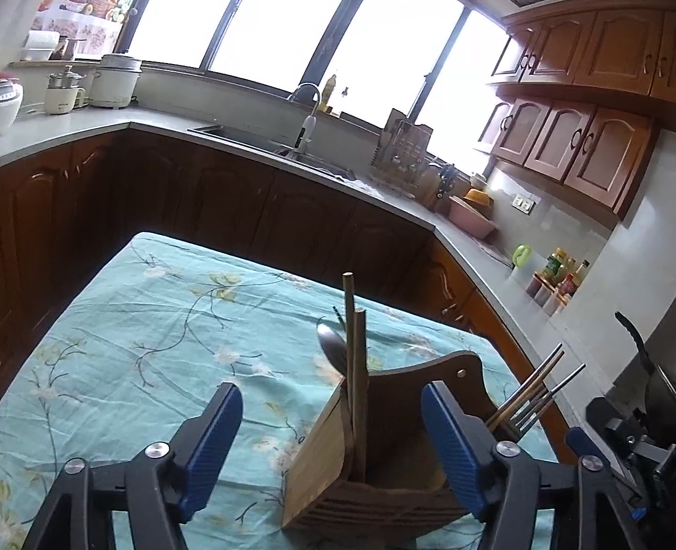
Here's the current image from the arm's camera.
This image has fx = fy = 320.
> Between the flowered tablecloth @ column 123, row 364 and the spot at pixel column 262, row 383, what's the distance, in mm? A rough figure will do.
153mm
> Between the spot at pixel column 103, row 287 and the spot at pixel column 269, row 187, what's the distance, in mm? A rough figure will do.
960mm
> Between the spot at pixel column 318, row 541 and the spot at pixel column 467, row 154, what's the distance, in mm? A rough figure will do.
2167mm
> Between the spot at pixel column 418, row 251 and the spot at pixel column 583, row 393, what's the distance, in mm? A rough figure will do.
944mm
